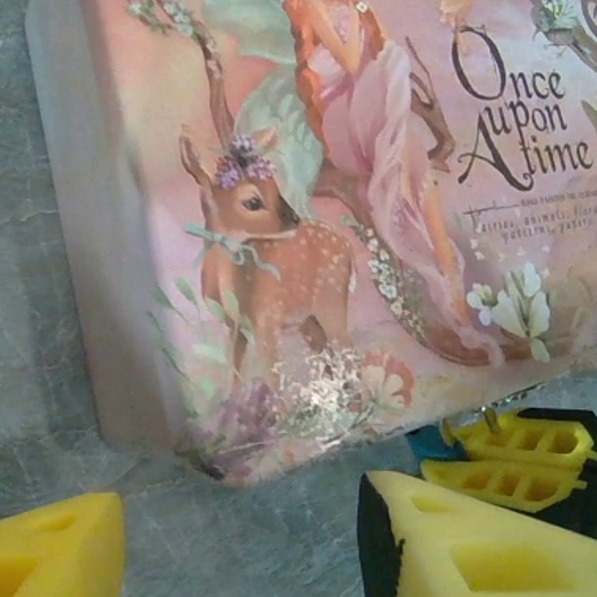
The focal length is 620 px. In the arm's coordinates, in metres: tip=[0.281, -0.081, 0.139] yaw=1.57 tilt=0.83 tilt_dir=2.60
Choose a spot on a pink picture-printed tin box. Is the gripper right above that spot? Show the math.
Pink picture-printed tin box: at (366, 180)
Going straight down, the gripper lands at: (52, 462)
Gap right in the picture ≈ 0.066 m
Gap up in the picture ≈ 0.079 m
Picture right, in the arm's axes = (cos(yaw), sin(yaw)) = (cos(1.57), sin(1.57)) = (0.001, 1.000)
Picture up, in the arm's axes = (-sin(yaw), cos(yaw)) = (-1.000, 0.001)
Move = gap right × picture right + gap up × picture up = 0.066 × (0.001, 1.000) + 0.079 × (-1.000, 0.001) = (-0.079, 0.066) m
Goal = tip + move = (0.281, -0.081) + (-0.079, 0.066) = (0.202, -0.015) m
Length of the move = √((-0.079)² + 0.066²) = 0.103 m
Lined up (within 0.02 m)? 0.103 ≥ 0.02, so no
